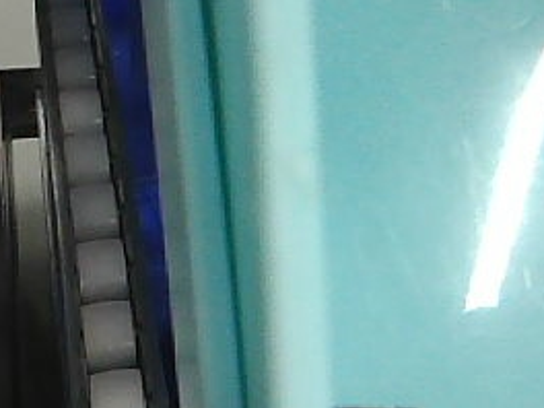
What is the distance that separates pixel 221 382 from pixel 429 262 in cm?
12.4

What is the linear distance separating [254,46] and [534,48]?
0.128 m

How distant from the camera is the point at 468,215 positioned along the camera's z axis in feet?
0.640

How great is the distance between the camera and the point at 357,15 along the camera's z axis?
0.606ft

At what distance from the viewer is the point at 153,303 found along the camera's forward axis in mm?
448

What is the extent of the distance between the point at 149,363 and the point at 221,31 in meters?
0.364

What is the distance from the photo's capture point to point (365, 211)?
0.635ft

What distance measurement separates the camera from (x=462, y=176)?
0.633 ft

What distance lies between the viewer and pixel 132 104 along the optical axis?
0.533 meters

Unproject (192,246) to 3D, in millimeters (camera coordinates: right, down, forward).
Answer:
(-7, 4, 86)

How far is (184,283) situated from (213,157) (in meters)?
0.012

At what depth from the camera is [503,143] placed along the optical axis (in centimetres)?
19.2

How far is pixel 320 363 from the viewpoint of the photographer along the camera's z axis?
7.1 centimetres

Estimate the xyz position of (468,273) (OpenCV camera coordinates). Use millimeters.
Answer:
(38, 13, 198)

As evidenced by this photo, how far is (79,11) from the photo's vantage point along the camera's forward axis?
0.593 m

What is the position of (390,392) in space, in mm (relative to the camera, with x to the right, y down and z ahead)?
(23, 37, 204)

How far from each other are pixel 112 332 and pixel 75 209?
0.235 feet
